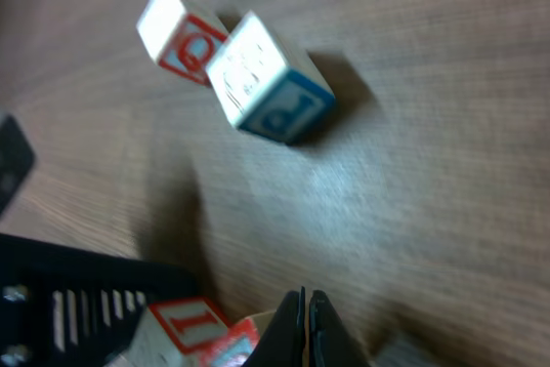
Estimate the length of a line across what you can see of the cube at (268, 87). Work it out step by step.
Real size ≈ 4.4 cm
Opposite edges: (219, 51), (315, 123)
Size in the image = √((315 - 219)² + (123 - 51)²) = 120 px
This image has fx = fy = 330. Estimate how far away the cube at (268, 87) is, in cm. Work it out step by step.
Distance from the camera = focal length × real size / size in the image = 330 × 4.4 / 120 = 12.1 cm
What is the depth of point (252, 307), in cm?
13.6
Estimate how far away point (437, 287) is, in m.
0.096
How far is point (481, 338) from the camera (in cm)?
8.8
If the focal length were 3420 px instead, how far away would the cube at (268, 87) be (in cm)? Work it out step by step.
Distance from the camera = focal length × real size / size in the image = 3420 × 4.4 / 120 = 125.4 cm
